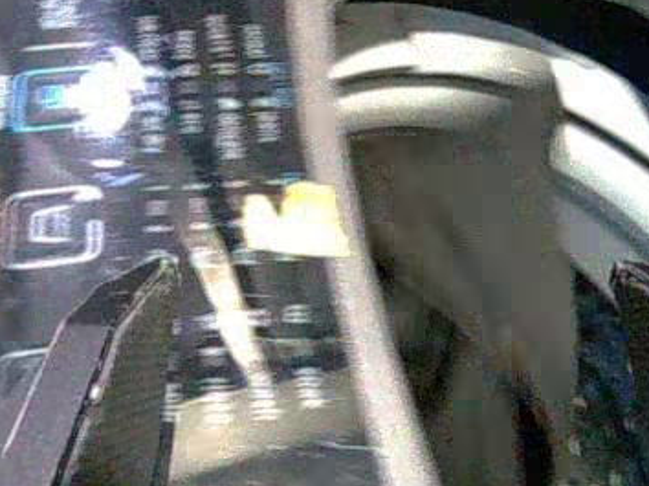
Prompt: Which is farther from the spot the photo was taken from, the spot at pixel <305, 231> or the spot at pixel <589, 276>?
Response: the spot at pixel <589, 276>

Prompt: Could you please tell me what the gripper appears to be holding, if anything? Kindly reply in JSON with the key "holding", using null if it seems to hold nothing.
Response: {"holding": null}

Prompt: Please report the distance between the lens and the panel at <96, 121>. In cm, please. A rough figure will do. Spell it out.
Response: sixteen centimetres

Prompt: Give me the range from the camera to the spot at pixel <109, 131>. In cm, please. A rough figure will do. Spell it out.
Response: sixteen centimetres

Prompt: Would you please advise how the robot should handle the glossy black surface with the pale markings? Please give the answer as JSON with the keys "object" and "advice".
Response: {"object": "glossy black surface with pale markings", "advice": "Approach slowly and touch it only lightly with a fingertip, as hard contact could scratch it."}

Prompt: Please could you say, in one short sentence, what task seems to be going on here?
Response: The robot seems to be moving close to what looks like an appliance, perhaps to operate it, though the blur makes the exact task unclear.

